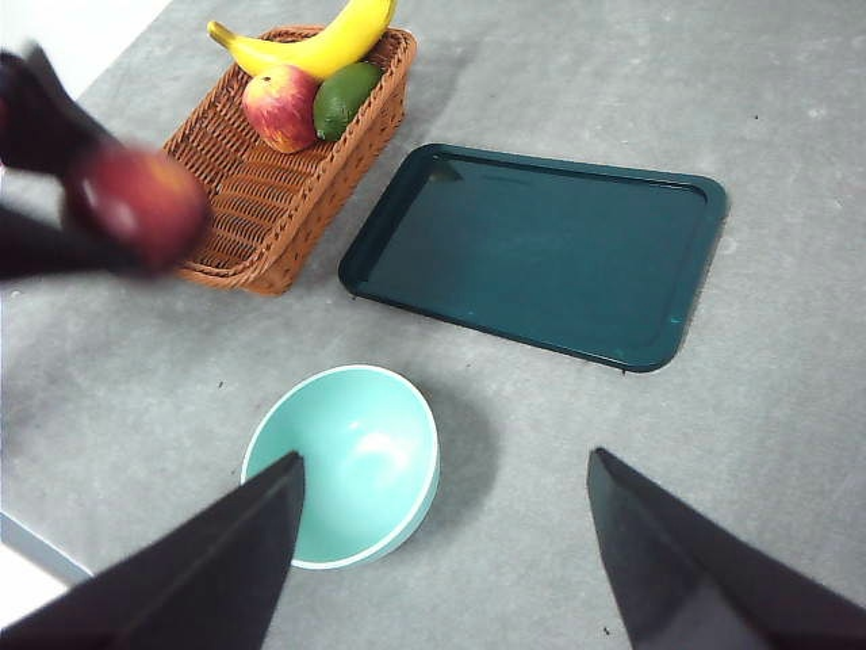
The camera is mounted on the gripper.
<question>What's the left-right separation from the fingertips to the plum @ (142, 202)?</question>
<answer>12.2 centimeters to the left.</answer>
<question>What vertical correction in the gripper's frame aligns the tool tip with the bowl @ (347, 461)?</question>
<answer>16.0 centimeters down.</answer>
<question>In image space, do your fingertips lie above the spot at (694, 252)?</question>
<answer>No.</answer>
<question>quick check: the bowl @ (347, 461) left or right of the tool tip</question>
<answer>Left.</answer>
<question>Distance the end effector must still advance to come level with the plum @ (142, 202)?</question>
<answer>14.5 centimeters.</answer>
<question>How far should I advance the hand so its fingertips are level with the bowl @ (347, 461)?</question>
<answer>24.2 centimeters.</answer>
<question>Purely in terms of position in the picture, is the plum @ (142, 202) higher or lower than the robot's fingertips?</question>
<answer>Higher.</answer>
